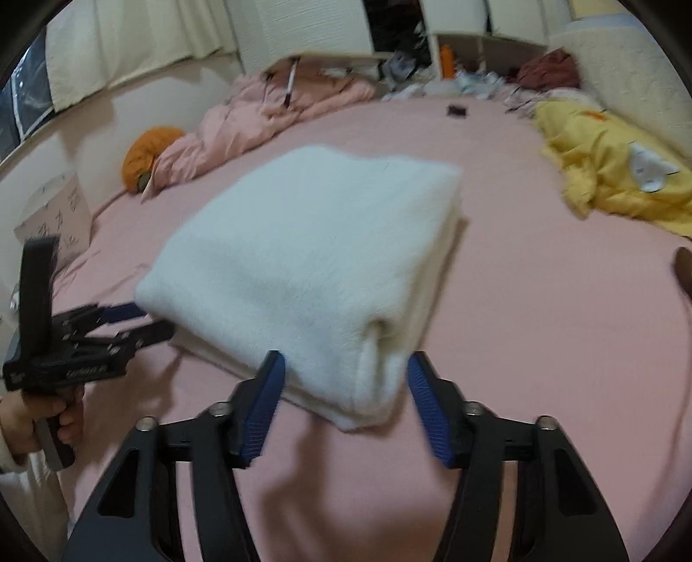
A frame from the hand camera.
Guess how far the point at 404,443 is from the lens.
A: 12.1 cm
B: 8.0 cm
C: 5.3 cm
A
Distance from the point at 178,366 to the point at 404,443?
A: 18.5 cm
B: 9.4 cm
A
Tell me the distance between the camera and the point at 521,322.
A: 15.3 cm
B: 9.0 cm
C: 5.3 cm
A
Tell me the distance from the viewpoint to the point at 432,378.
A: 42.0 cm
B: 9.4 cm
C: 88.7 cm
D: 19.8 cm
B
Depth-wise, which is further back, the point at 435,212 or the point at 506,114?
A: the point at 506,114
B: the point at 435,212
A
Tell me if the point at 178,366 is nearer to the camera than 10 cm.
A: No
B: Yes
A
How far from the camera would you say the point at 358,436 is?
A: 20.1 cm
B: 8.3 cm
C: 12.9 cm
C
